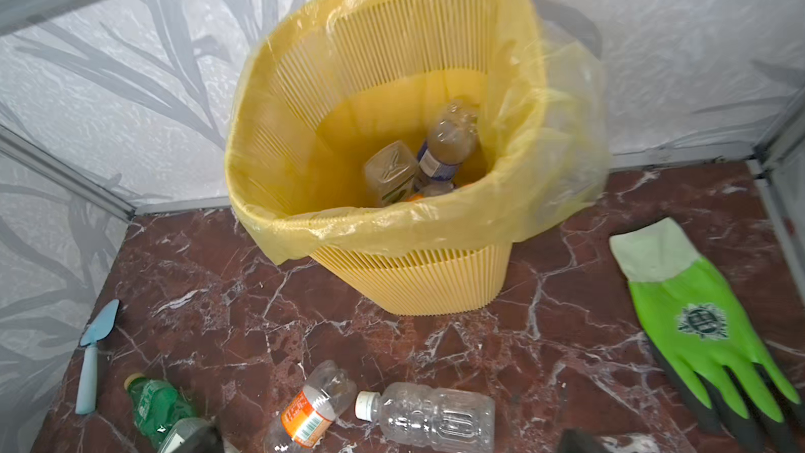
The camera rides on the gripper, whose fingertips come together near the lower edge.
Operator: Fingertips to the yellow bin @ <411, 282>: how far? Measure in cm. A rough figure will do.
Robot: About 25 centimeters straight-line.
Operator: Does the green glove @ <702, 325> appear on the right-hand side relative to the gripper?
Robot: Yes
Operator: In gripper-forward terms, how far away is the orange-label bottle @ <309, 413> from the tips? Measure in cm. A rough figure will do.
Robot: It's 23 centimeters.
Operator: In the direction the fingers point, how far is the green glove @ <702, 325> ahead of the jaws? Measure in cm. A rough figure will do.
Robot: About 23 centimeters.
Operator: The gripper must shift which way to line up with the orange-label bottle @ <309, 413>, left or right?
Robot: My answer: left.
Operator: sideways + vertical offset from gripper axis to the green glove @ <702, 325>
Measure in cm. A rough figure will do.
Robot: The in-plane displacement from the gripper axis to the green glove @ <702, 325> amounts to 35 centimeters right and 15 centimeters down.
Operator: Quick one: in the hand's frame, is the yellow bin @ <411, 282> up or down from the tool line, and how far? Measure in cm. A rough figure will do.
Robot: The TCP, moving up or down in gripper coordinates to center on the yellow bin @ <411, 282>, needs to go 9 centimeters down.
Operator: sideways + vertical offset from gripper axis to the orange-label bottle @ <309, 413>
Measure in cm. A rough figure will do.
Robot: Move the gripper 9 centimeters left and 27 centimeters down.
